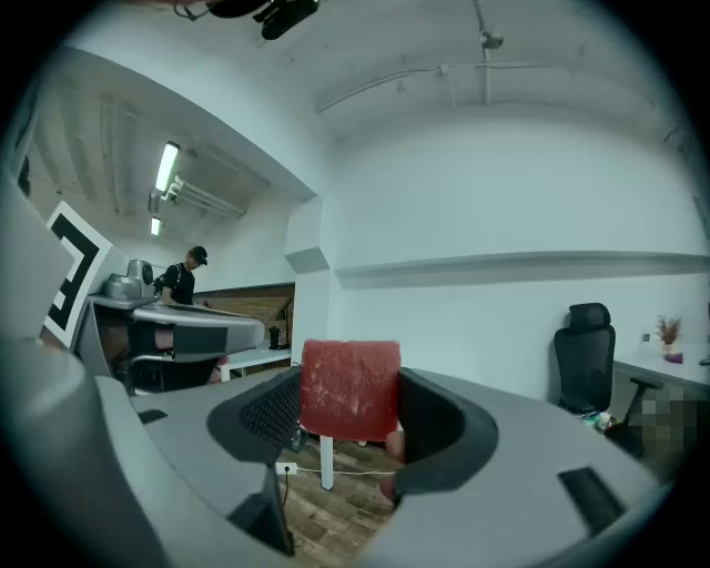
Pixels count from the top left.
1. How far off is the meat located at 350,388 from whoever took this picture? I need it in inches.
That's 3 inches.
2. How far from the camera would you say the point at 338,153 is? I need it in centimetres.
Looks like 156 centimetres.
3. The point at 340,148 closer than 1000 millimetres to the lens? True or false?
False.
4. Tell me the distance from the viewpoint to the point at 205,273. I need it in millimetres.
Around 2977 millimetres.
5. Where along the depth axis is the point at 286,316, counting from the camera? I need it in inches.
Around 63 inches.
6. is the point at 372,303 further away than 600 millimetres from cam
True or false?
True.
